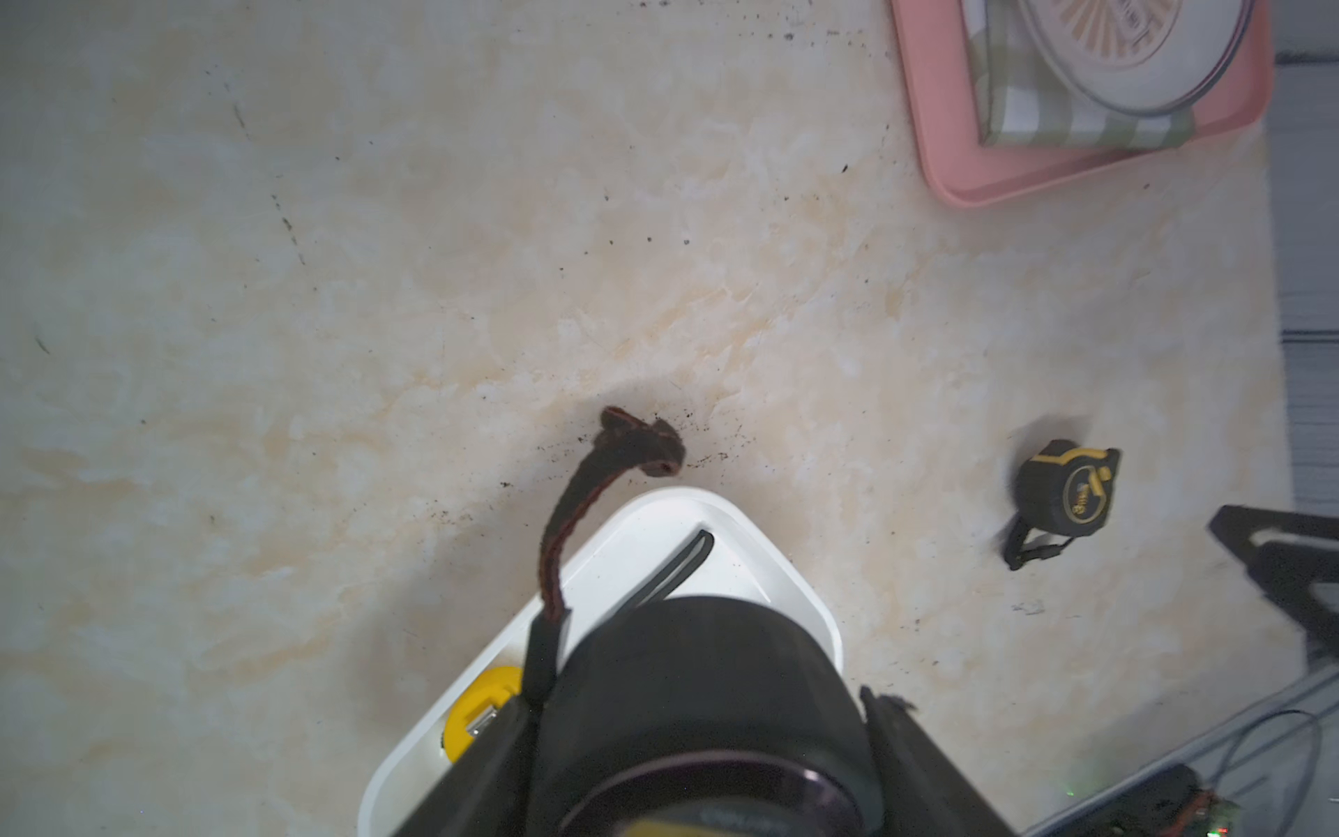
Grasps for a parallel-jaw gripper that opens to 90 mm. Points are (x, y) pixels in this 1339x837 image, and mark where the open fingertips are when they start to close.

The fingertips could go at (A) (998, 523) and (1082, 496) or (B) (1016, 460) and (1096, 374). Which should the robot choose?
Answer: A

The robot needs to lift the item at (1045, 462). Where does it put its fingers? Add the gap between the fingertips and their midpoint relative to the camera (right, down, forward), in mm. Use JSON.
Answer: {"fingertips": [[1007, 528], [1089, 445]], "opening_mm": 88, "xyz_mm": [265, 28, 342]}

